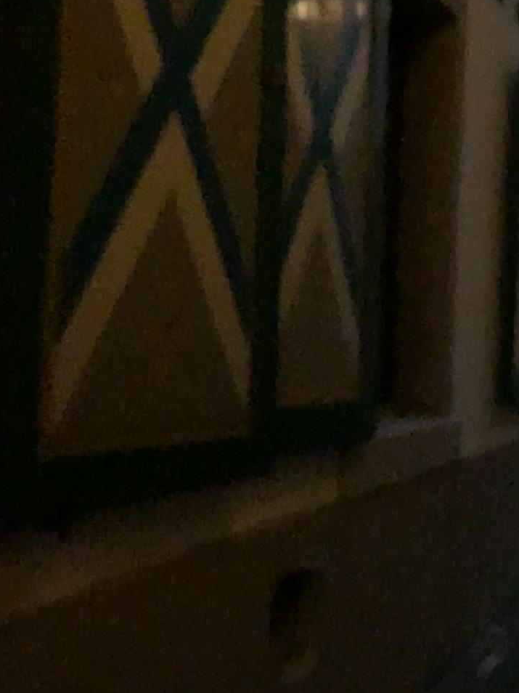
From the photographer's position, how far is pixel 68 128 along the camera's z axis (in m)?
2.00

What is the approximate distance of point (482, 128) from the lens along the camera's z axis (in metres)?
4.68

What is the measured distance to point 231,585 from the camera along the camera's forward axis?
110 inches

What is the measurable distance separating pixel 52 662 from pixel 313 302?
1.22 metres

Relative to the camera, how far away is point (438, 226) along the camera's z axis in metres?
4.32

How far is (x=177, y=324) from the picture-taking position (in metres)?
2.31

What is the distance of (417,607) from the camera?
410cm

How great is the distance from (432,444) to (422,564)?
43cm

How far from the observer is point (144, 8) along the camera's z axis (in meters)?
2.15

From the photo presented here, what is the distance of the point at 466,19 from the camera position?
4.47 m

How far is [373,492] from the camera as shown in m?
3.68

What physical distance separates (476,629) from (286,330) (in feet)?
7.63

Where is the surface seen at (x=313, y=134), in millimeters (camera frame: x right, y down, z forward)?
(138, -543, 2963)

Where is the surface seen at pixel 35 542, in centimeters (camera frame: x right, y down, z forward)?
(-38, 33, 205)

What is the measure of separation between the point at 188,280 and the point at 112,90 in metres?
0.43

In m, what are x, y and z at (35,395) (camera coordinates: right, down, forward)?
(-0.37, 0.08, 1.93)
